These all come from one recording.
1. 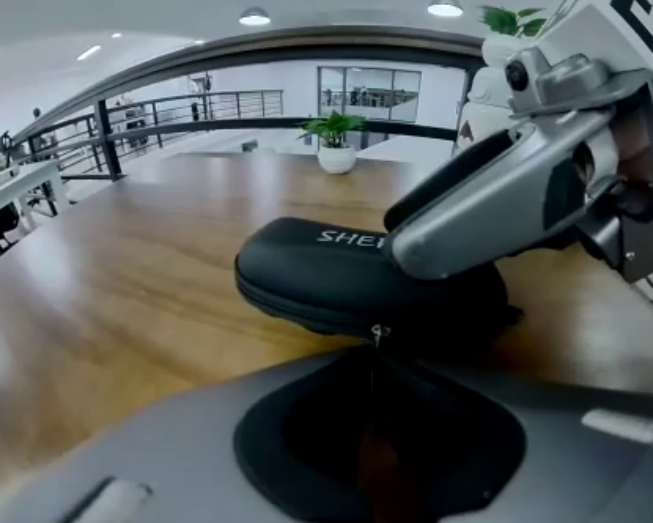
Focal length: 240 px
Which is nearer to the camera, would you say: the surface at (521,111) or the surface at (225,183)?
the surface at (521,111)
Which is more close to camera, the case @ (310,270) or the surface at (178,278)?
the case @ (310,270)
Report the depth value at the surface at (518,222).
0.064 m
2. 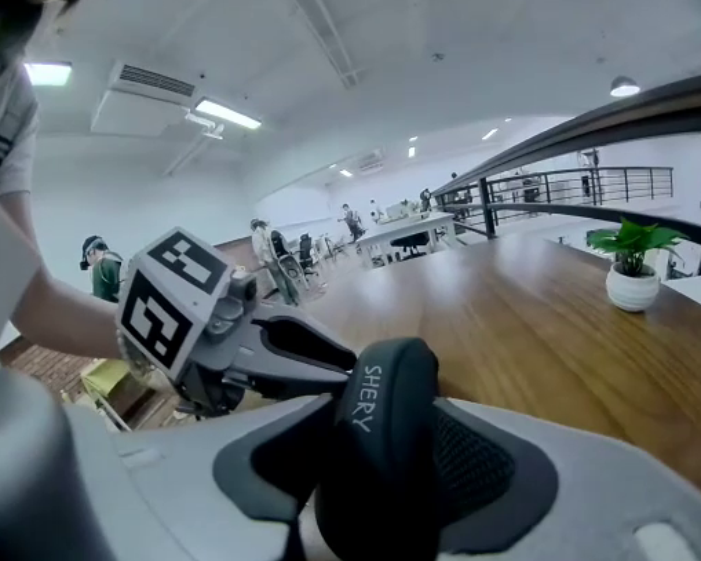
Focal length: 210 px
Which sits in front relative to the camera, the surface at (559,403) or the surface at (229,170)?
the surface at (559,403)
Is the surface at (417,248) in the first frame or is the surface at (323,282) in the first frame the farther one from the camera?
the surface at (323,282) in the first frame
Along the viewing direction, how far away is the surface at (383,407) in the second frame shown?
0.093 m
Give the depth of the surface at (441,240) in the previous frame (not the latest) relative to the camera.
0.077 m
